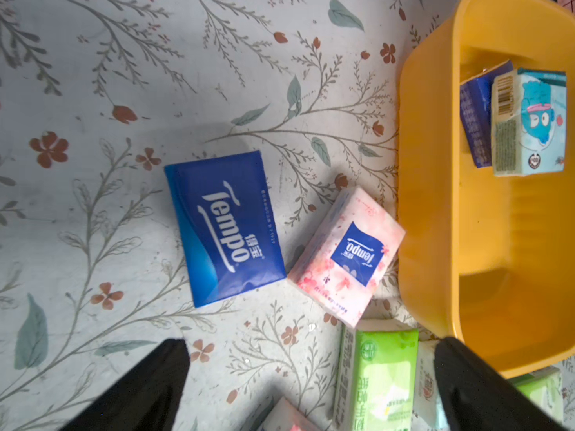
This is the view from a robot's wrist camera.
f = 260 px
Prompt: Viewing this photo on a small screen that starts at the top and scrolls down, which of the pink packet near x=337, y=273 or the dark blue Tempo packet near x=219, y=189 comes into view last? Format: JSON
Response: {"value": "the pink packet"}

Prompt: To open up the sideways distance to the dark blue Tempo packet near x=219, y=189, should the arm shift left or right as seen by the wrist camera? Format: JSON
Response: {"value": "right"}

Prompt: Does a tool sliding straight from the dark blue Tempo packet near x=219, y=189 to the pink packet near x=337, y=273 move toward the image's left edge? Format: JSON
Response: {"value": "no"}

